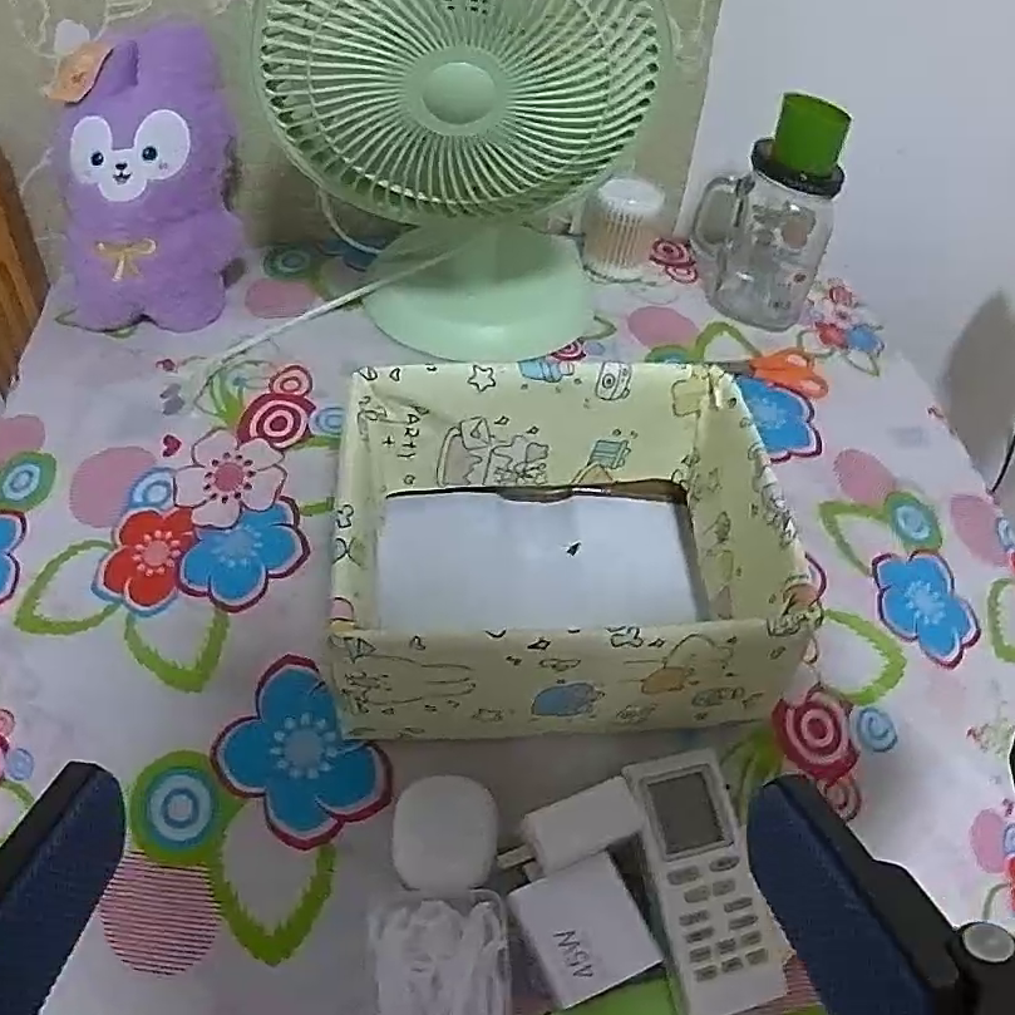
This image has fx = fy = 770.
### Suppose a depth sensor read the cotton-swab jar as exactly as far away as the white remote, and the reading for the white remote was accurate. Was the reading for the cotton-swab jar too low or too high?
Too low.

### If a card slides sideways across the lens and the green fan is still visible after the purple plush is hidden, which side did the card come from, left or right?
Left.

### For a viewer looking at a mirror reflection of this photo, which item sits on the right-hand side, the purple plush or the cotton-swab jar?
The purple plush.

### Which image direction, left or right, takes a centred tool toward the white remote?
Right.

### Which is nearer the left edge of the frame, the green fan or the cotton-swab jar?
The green fan.

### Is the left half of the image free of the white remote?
Yes.

